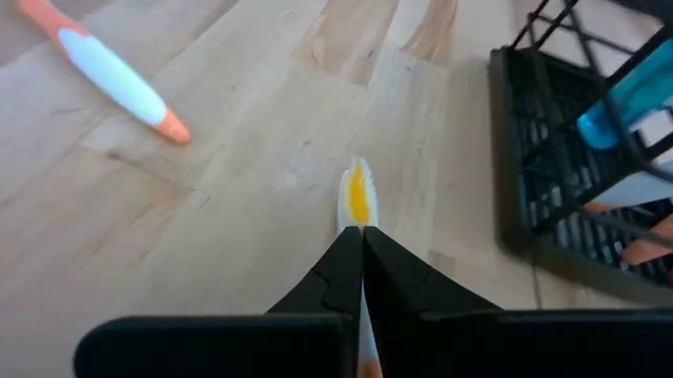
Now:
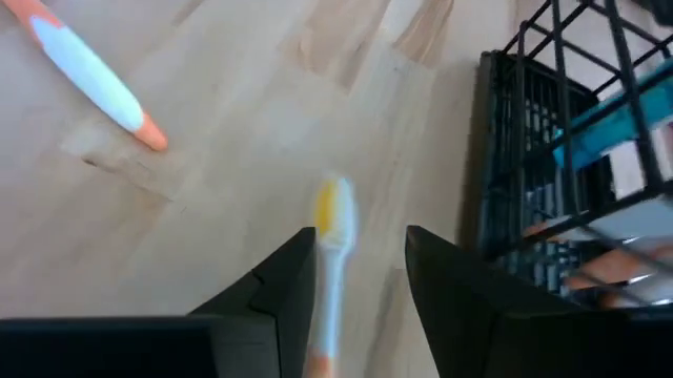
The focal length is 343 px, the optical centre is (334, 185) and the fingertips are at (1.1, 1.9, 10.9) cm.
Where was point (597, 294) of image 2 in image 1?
[664, 266]
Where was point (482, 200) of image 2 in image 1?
[517, 175]
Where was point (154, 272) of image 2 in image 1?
[177, 260]
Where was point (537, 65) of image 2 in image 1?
[546, 56]
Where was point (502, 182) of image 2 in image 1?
[535, 158]
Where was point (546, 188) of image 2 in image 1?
[581, 166]
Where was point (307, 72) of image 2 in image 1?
[322, 74]
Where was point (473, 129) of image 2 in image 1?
[494, 117]
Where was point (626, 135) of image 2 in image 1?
[654, 103]
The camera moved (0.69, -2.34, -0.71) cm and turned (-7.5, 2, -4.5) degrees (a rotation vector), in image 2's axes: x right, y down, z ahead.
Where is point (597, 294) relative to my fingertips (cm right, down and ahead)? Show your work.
Same point in image 1: (664, 266)
Lens distortion: small
With the camera's turn undone = (664, 266) rotated by (7.5, -2, 4.5) degrees = (629, 242)
Parallax in y = 242 - 294 = -52 px
Pixels from centre = 242 - 185 = 57 px
Depth = (focal length * move down - pixels from centre * move ahead) / parallax = (343 * (-2.34) - 57 * (-0.71)) / (-52) = (-802.62 - (-40.47)) / (-52) = -762.15 / (-52) = 14.7 cm
Right of the camera ≈ 11.5 cm
Down from the camera ≈ 4.8 cm
Offset = (right, down, depth) - fingertips = (11.5, 4.8, 14.7) - (1.1, 1.9, 10.9) = (10.4, 2.9, 3.8) cm
Between the fingers? no
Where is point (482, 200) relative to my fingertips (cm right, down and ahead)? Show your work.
Same point in image 1: (517, 175)
Lens distortion: small
With the camera's turn undone = (517, 175) rotated by (7.5, -2, 4.5) degrees = (506, 144)
Parallax in y = 144 - 200 = -56 px
Pixels from centre = 144 - 185 = -41 px
Depth = (focal length * move down - pixels from centre * move ahead) / parallax = (343 * (-2.34) - (-41) * (-0.71)) / (-56) = (-802.62 - 29.11) / (-56) = -831.73 / (-56) = 14.9 cm
Right of the camera = (x - centre x) * depth / focal length = (482 - 334) * 14.9 / 343 = 6.4 cm
Down from the camera = (y - centre y) * depth / focal length = (200 - 185) * 14.9 / 343 = 0.7 cm
Offset = (right, down, depth) - fingertips = (6.4, 0.7, 14.9) - (1.1, 1.9, 10.9) = (5.3, -1.2, 4.0) cm
Between the fingers? no
